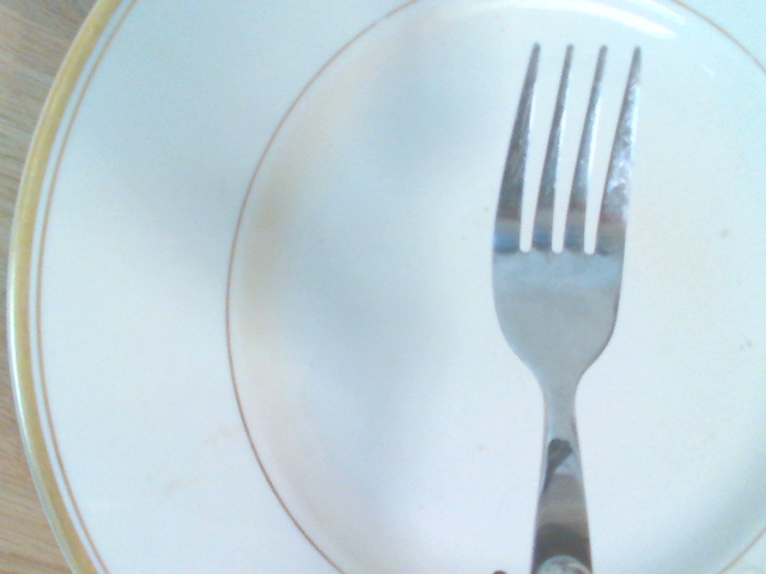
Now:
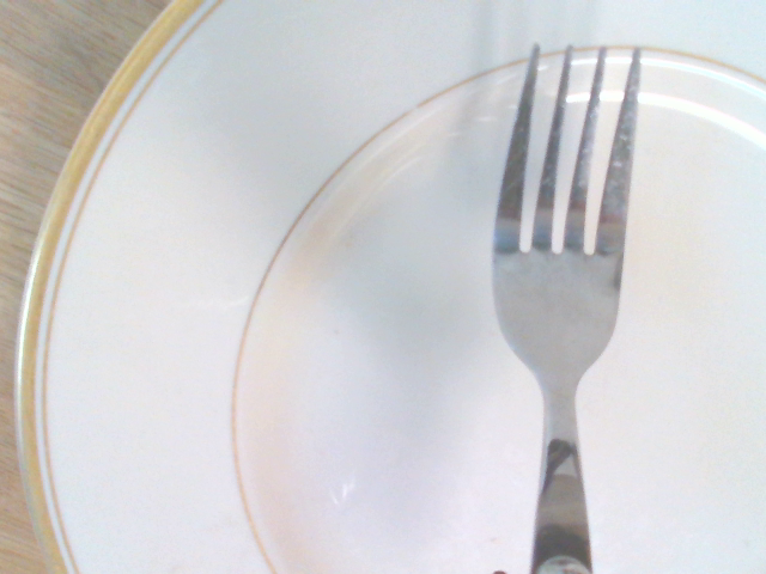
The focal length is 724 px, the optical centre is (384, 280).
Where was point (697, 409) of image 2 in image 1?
[651, 304]
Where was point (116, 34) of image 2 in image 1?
out of view
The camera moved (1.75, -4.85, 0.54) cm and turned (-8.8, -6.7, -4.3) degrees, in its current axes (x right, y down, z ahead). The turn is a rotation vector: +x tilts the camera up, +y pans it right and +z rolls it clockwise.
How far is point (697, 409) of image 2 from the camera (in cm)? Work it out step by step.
In image 1: (651, 304)
Lens distortion: small
With the camera's turn undone = (651, 304) rotated by (8.8, 6.7, 4.3) degrees = (755, 215)
Disparity in y = 215 − 409 = -194 px
Pixels from centre = 215 − 280 = -65 px
Depth = (focal length × move down − pixels from centre × move ahead) / disparity = (724 × (-4.85) − (-65) × 0.54) / (-194) = (-3511.4 − (-35.1)) / (-194) = -3476.3 / (-194) = 17.9 cm
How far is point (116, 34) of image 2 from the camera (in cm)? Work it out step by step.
In image 1: out of view, so can't triangulate
Estimated depth ≈ 15.7 cm
